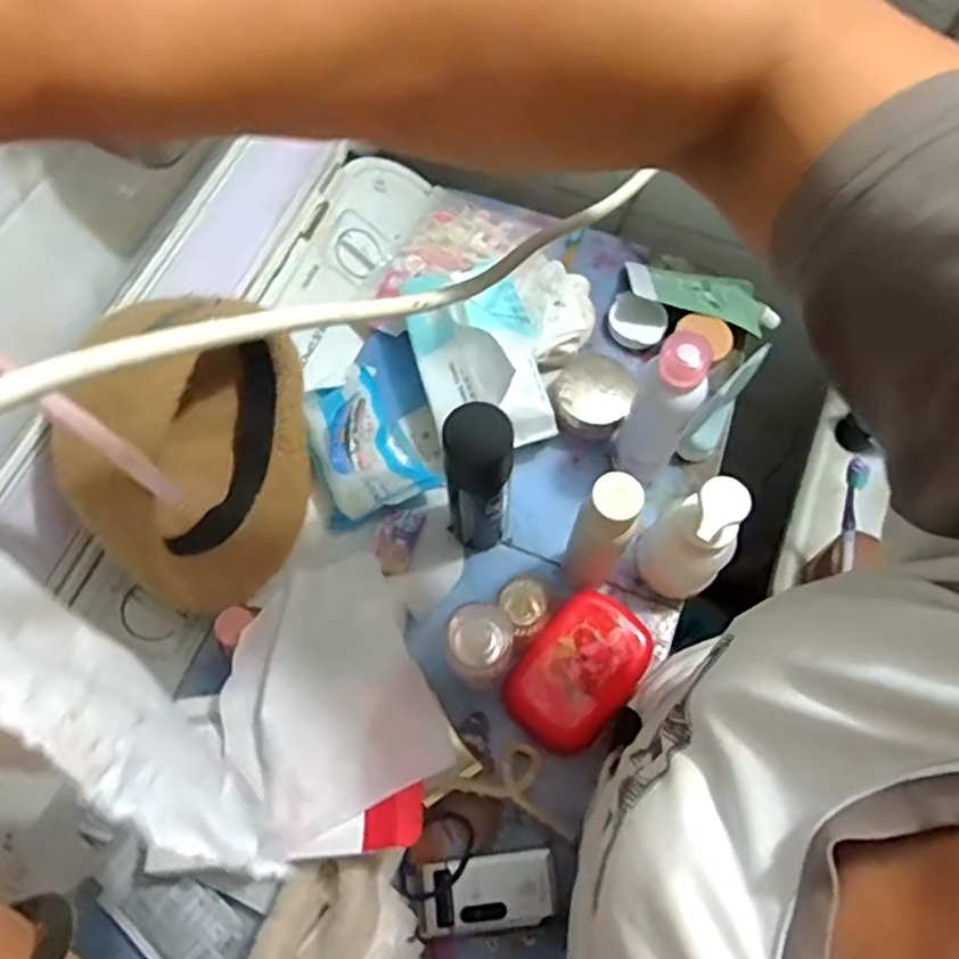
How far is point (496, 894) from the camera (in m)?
0.537
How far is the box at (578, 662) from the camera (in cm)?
60.2
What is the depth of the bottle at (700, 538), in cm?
59.0
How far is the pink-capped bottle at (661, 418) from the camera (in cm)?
60.9
